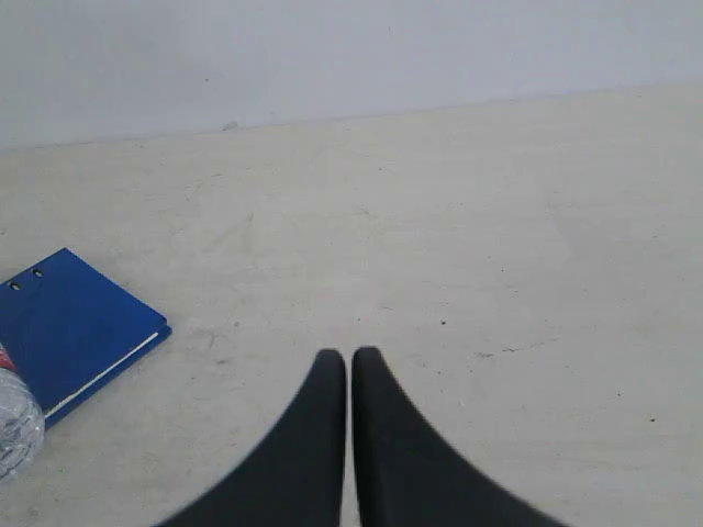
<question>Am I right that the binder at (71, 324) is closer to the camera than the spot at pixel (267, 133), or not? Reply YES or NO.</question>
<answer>YES</answer>
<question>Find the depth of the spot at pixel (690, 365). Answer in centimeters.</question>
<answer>approx. 31.1 centimeters</answer>
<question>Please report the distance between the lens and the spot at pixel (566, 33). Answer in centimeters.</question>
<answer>approx. 58.8 centimeters</answer>
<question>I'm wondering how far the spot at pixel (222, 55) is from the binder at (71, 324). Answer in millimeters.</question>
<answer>approx. 365 millimeters</answer>
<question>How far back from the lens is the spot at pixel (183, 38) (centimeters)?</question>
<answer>approx. 62.2 centimeters</answer>
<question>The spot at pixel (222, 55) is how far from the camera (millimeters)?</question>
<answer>approx. 630 millimeters</answer>
